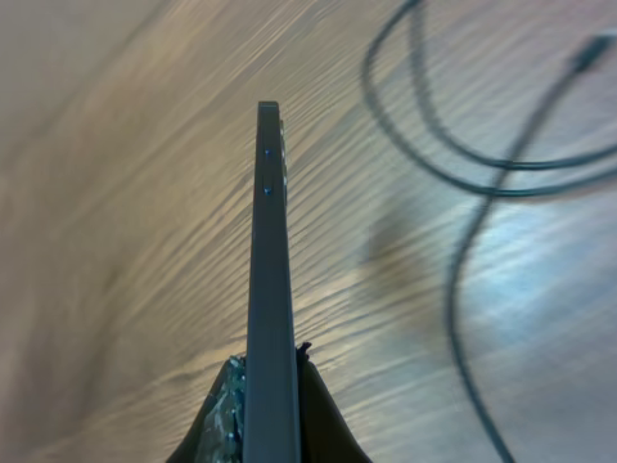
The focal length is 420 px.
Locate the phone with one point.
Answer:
[270, 245]

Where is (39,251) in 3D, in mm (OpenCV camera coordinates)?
(-330, 24, 488)

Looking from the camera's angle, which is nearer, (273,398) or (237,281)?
(273,398)

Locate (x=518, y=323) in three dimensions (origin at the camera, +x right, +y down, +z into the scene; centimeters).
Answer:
(12.5, 5.5, 25.6)

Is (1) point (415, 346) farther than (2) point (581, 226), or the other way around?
(1) point (415, 346)

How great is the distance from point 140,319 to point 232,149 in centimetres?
18.5

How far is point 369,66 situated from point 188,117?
0.188 m

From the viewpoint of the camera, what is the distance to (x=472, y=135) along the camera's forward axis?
0.287m

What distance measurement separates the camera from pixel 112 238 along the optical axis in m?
0.432

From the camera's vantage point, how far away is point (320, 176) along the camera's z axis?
13.10 inches

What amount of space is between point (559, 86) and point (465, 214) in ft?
0.317

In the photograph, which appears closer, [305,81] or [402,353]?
[402,353]

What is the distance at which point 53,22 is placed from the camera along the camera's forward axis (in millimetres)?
429

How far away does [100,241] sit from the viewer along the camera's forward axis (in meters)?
0.439

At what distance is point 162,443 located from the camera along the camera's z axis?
14.03 inches

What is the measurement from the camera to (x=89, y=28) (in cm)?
45.2

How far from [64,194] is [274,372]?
0.507 meters

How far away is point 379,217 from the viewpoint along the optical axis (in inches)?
12.03
